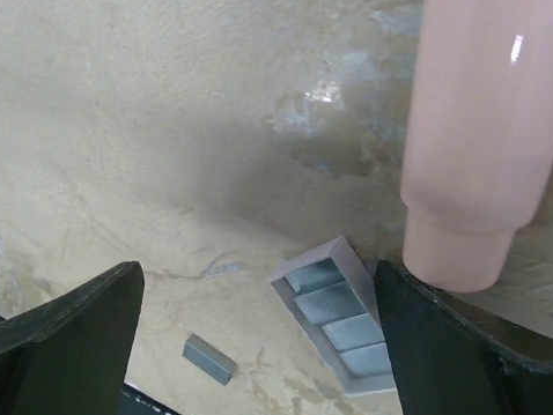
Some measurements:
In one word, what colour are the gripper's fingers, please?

Black

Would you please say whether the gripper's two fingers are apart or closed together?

The gripper's two fingers are apart.

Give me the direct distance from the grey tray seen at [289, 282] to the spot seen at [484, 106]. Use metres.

0.091

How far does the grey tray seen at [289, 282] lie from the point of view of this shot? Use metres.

0.160

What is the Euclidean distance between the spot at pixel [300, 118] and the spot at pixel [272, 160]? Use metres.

0.019

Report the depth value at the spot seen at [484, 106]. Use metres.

0.090

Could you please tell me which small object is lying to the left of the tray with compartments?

A small grey block

